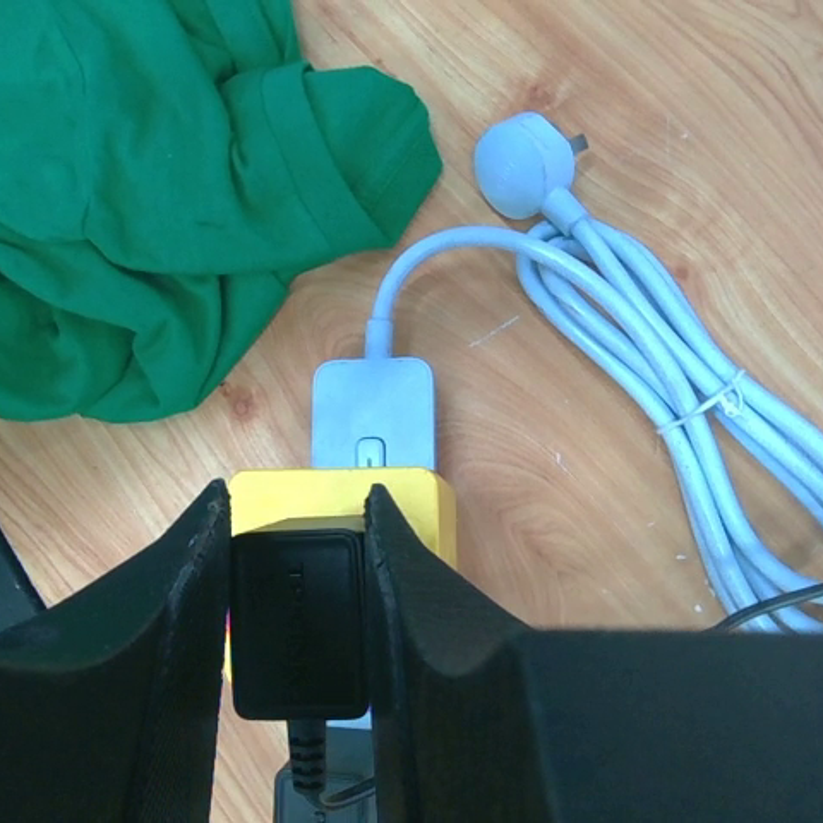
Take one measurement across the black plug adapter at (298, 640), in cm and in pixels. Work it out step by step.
Actual size ≈ 3.3 cm
Edge pixels: (295, 521), (300, 719)
Size in the image = sqrt((300 - 295)^2 + (719 - 521)^2) = 198 px
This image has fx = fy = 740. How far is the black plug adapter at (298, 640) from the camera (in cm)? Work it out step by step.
Depth = focal length * actual size / size in the image = 740 * 3.3 / 198 = 12.3 cm
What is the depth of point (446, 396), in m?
0.285
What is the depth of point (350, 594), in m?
0.124
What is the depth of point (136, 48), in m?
0.306
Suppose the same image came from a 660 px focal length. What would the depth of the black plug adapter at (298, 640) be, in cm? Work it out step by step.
Depth = focal length * actual size / size in the image = 660 * 3.3 / 198 = 11.0 cm
